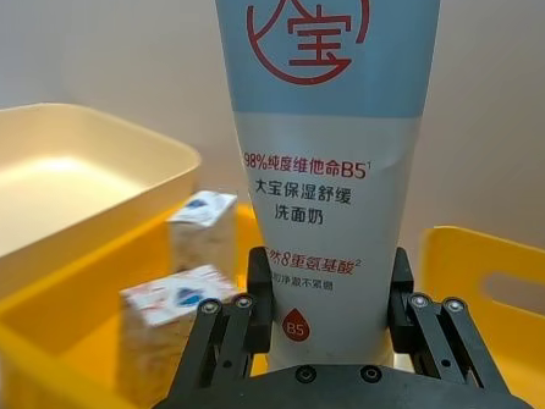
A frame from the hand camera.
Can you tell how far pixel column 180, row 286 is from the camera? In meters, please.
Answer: 0.300 m
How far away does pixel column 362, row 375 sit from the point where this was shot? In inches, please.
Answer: 4.8 in
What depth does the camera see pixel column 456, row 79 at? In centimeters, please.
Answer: 39.9 cm
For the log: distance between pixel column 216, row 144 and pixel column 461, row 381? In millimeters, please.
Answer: 446 mm
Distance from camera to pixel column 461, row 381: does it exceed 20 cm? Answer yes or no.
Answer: no
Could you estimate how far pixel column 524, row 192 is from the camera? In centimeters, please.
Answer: 40.6 cm
